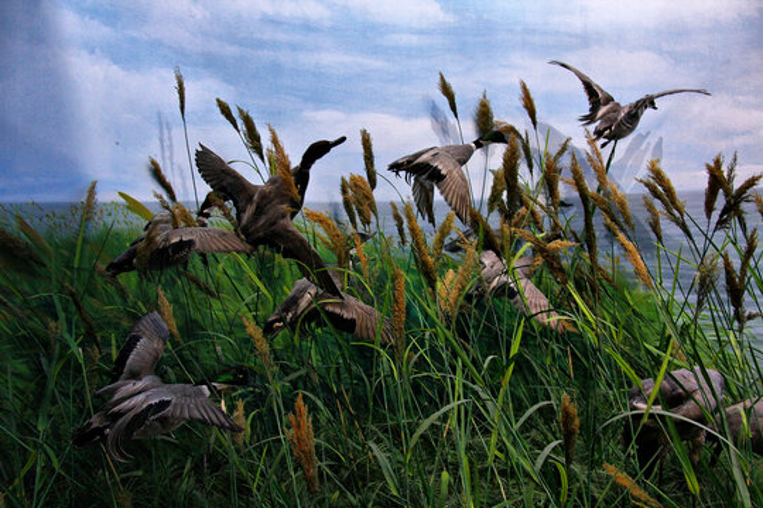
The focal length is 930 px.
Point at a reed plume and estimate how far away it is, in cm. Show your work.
Position in the image: (304, 443)
Opposite edges: (297, 395), (312, 493)
Size in pixels = sqrt((312 - 297)^2 + (493 - 395)^2) = 99 px
Physical size ≈ 32.9 cm
Depth = focal length * physical size / size in pixels = 930 * 32.9 / 99 = 309.1 cm
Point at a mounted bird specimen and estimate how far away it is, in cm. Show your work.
Position in the image: (146, 395)
Opposite edges: (78, 446), (168, 333)
Size in pixels = sqrt((168 - 78)^2 + (446 - 333)^2) = 144 px
Physical size ≈ 59.9 cm
Depth = focal length * physical size / size in pixels = 930 * 59.9 / 144 = 386.9 cm
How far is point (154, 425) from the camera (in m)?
3.787
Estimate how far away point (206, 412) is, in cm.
366.3
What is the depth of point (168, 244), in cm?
439.3
